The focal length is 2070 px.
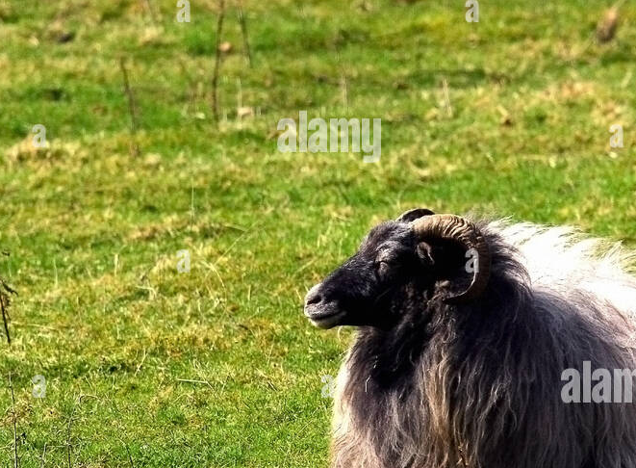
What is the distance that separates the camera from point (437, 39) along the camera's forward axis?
62.1 ft

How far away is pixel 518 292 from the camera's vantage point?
9.86 metres

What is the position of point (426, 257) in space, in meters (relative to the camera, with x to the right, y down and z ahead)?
(0.51, 0.11, 9.72)

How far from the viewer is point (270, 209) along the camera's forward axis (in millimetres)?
14877

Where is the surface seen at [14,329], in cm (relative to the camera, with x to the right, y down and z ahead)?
(-186, 59, 1273)

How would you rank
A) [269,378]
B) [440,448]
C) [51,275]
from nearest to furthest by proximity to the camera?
[440,448] < [269,378] < [51,275]

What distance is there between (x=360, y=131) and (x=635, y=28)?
147 inches

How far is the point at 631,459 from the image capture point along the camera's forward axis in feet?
32.4

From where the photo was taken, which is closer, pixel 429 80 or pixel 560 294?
pixel 560 294

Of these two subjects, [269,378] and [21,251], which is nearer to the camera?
[269,378]

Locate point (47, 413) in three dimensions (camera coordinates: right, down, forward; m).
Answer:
(-1.46, 0.97, 11.19)

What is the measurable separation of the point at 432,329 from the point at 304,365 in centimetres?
228

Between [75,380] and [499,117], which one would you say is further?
[499,117]

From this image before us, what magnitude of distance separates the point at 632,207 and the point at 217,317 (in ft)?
11.4

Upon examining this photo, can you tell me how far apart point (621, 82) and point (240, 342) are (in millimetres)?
6338

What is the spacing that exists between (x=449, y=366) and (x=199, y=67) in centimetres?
897

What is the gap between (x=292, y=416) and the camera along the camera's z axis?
11084mm

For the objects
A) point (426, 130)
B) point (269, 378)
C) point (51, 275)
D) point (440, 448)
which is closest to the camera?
point (440, 448)

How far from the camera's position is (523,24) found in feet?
63.0

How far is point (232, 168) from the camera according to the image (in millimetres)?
15723

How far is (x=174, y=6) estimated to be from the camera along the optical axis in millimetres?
19709

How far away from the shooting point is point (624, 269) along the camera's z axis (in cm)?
1085

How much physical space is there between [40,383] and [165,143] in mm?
4988
